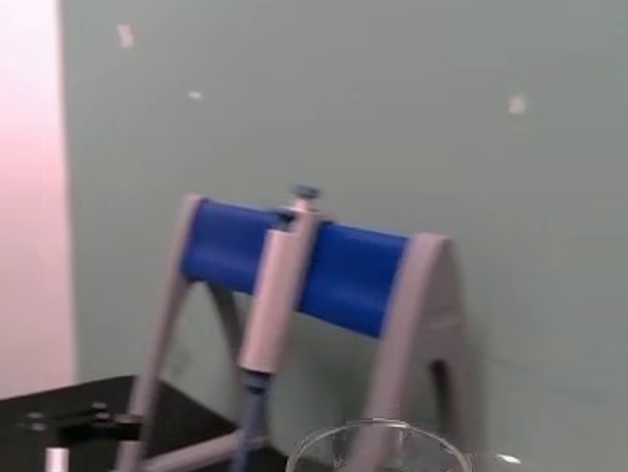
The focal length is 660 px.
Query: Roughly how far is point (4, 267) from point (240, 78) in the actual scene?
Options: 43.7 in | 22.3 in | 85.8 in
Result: 22.3 in
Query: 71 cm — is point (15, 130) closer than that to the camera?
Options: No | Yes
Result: No
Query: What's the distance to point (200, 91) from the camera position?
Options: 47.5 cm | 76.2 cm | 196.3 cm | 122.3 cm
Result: 76.2 cm
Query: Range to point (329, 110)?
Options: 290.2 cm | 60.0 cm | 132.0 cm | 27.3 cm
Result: 60.0 cm
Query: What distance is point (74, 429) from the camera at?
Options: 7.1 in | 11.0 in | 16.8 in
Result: 16.8 in
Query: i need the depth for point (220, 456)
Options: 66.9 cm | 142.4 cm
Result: 66.9 cm
